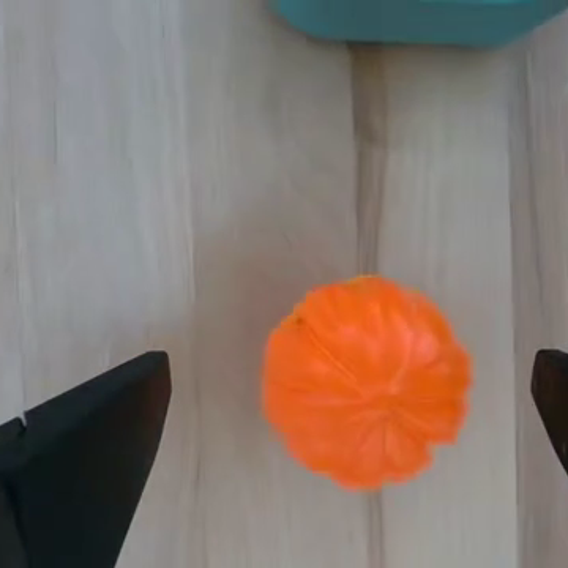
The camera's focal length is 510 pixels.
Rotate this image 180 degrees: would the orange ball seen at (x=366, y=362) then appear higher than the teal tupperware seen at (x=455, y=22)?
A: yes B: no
A
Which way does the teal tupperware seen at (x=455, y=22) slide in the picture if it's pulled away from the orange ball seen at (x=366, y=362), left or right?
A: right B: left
A
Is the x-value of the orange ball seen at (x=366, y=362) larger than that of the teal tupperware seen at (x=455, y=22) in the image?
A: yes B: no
B
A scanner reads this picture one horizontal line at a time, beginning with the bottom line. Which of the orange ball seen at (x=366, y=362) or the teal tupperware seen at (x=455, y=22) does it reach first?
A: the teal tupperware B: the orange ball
B
